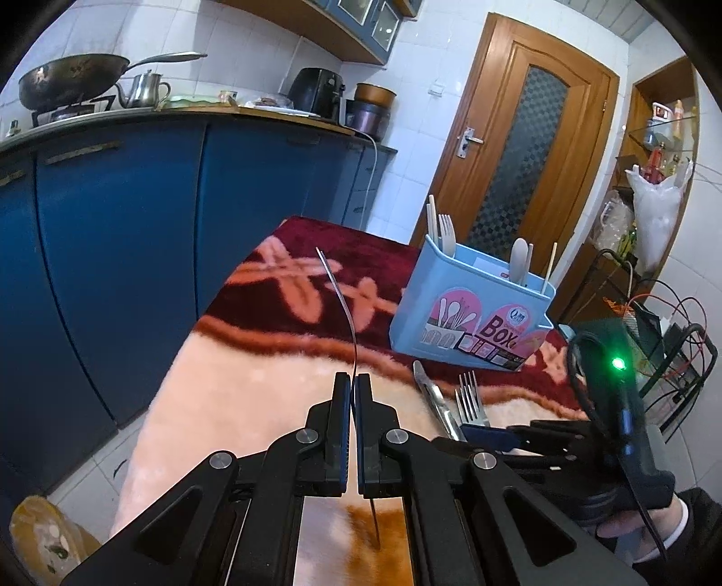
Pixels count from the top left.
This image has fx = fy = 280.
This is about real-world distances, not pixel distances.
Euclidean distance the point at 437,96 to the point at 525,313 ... 60.1 inches.
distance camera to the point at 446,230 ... 10.4 inches.
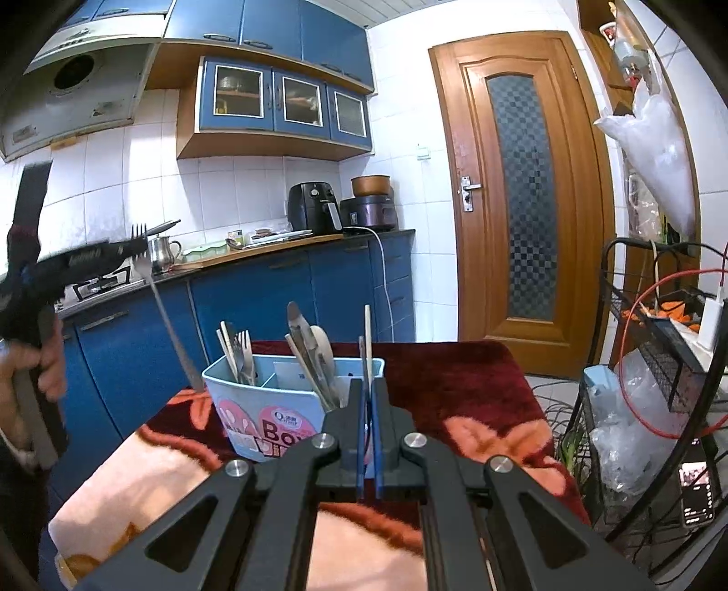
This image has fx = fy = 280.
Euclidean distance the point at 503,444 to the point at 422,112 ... 64.3 inches.
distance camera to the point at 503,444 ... 10.5 inches.
